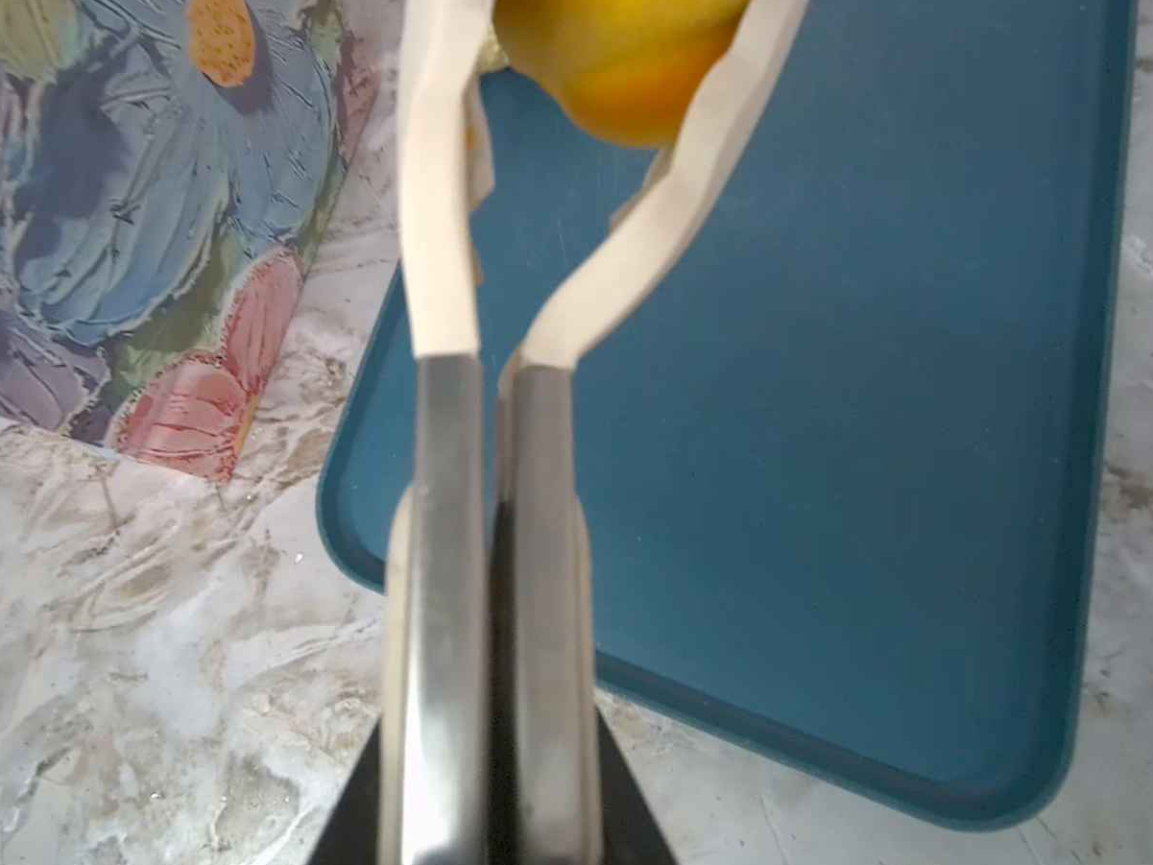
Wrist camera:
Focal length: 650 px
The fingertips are 16.1 centimetres off the table.
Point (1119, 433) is 0.0 centimetres above the table.
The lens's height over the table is 26.4 centimetres.
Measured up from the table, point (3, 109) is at 16.0 centimetres.
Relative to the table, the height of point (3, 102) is 16.1 centimetres.
